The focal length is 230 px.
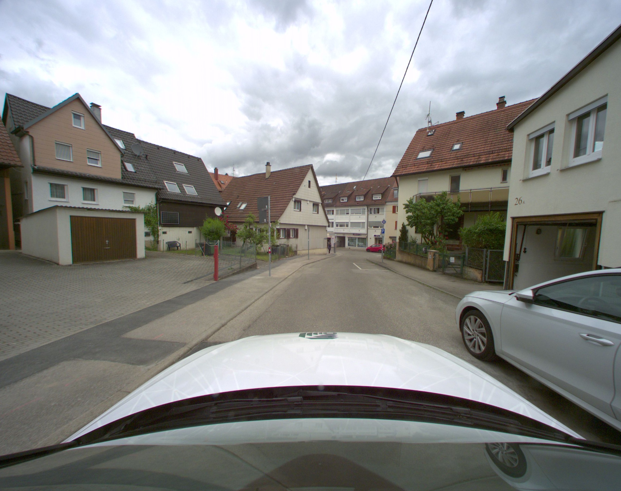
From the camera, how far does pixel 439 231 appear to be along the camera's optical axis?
52.7ft

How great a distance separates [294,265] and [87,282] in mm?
10206

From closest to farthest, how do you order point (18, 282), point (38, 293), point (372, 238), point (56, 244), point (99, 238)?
point (38, 293) < point (18, 282) < point (56, 244) < point (99, 238) < point (372, 238)

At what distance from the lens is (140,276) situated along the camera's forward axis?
8841mm

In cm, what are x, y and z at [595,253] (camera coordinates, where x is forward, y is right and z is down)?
(549, 662, 22)

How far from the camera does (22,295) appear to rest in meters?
6.04

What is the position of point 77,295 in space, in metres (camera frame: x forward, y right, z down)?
(6.14, -6.28, 1.33)

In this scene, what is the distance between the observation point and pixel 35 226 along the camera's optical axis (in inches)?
440

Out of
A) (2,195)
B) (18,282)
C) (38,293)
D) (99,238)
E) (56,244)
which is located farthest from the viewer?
(2,195)

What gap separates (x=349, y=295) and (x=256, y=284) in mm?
3590

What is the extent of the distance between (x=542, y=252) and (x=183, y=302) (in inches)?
452

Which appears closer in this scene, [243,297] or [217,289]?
[243,297]

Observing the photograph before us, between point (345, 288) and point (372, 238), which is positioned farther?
point (372, 238)

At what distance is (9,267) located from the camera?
9320 mm

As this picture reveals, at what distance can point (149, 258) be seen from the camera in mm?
12901

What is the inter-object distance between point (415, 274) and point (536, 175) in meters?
6.77

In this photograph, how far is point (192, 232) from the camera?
23.2 m

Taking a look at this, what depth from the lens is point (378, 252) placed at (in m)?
43.3

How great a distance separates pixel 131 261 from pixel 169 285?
6.14m

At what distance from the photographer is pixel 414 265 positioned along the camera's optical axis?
16.4 m

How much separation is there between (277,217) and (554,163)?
19399mm

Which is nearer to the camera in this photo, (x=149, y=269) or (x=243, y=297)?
(x=243, y=297)

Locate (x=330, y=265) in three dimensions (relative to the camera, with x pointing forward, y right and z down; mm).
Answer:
(17624, 1150, 1570)
